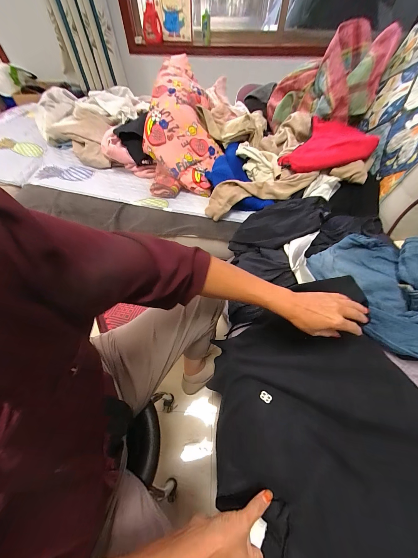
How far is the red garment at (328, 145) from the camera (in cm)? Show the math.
Edge pixels: (280, 157), (379, 142)
True size ≈ 37.2 cm
Size in the image = √((379 - 280)² + (157 - 142)²) = 100 px
Focal length ≈ 220 px
Distance from the camera = focal length · true size / size in the image = 220 · 37.2 / 100 = 81.8 cm
